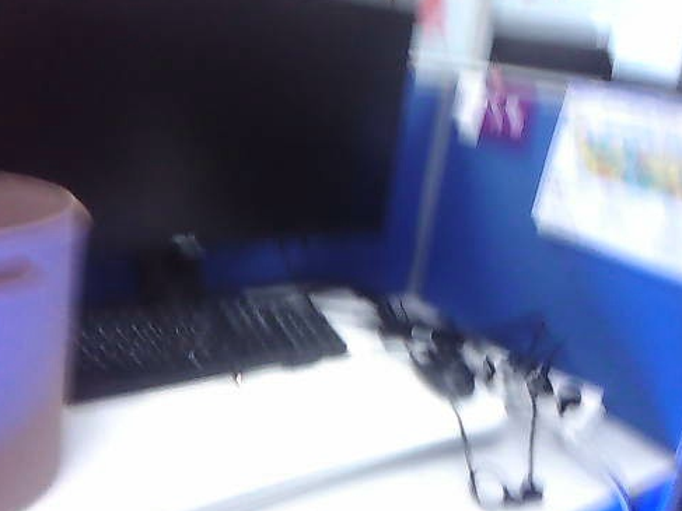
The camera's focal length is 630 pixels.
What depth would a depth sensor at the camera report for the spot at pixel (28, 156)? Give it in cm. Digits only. 70.7
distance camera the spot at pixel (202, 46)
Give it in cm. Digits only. 75.5
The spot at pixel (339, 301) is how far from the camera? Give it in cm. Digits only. 105.2
